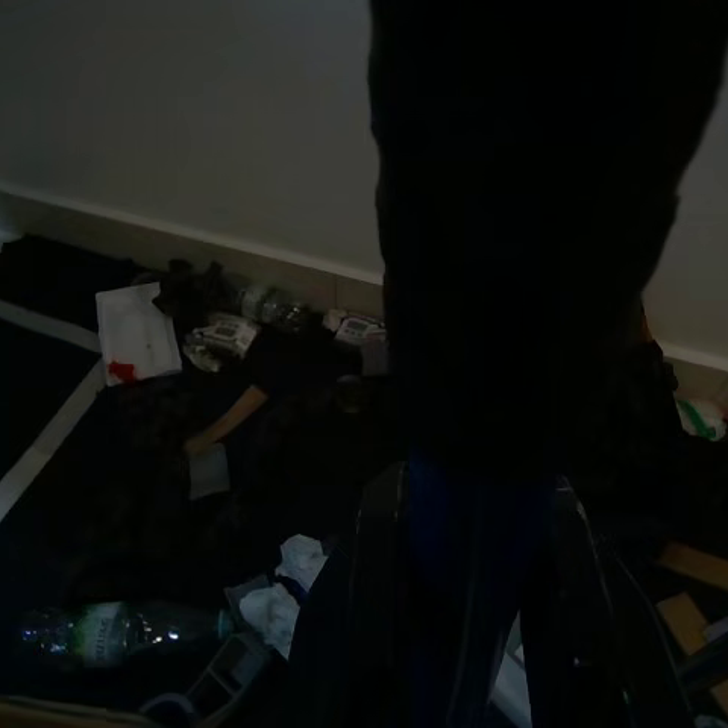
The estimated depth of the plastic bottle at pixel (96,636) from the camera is 59.4 cm.
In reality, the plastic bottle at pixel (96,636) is 5.2 cm wide.
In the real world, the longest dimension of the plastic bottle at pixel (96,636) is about 20.2 cm.
